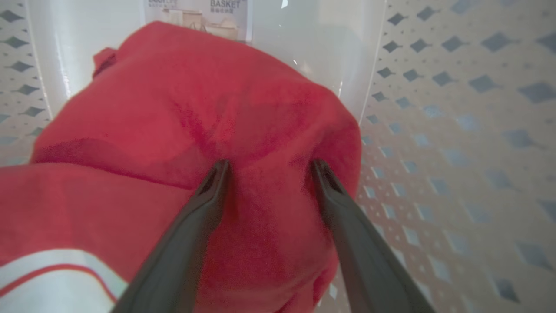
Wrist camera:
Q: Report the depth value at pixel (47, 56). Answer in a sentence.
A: In this image, the depth of pixel (47, 56) is roughly 0.124 m.
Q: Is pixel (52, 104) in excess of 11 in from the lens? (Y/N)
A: N
